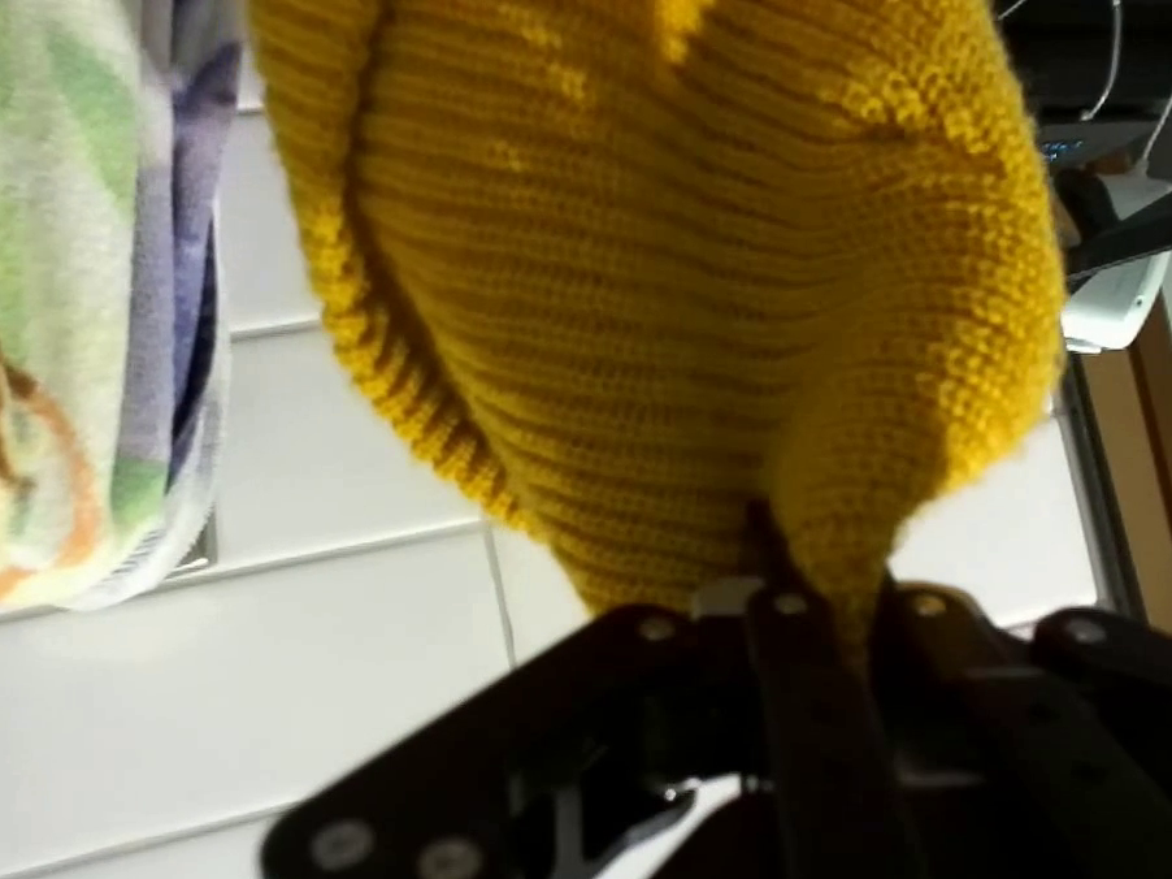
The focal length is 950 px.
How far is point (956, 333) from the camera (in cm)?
13.8
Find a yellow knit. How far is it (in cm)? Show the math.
Location: (682, 255)
Endpoints: (325, 310), (1058, 310)
Size in the image = 1058 - 325 = 733 px
Real size ≈ 11.8 cm
Depth = focal length × real size / size in the image = 950 × 11.8 / 733 = 15.3 cm
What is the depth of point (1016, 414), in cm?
14.1
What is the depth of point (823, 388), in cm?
14.5
